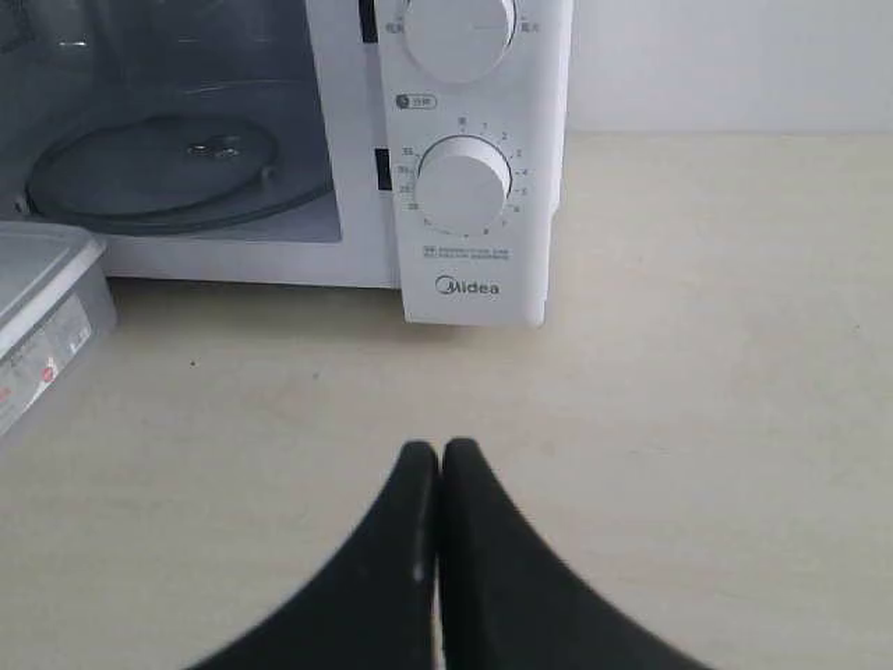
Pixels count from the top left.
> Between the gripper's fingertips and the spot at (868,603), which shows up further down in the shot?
In the shot, the spot at (868,603) appears further down.
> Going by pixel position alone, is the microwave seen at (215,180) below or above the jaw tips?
The microwave seen at (215,180) appears above the jaw tips in the picture.
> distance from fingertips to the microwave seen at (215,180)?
Something like 39.1 centimeters.
